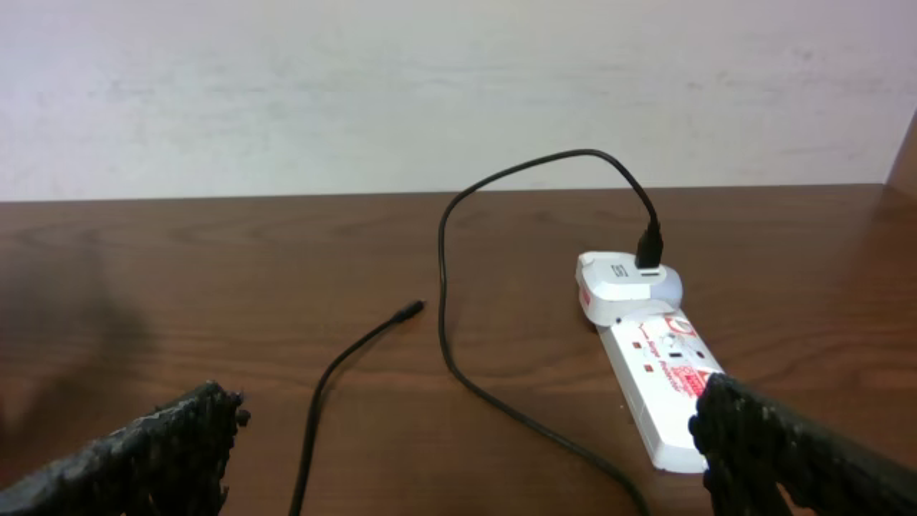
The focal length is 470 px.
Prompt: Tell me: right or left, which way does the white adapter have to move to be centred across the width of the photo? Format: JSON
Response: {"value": "left"}

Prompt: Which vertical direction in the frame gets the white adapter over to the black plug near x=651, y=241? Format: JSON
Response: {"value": "up"}

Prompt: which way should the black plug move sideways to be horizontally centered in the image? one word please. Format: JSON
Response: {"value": "left"}

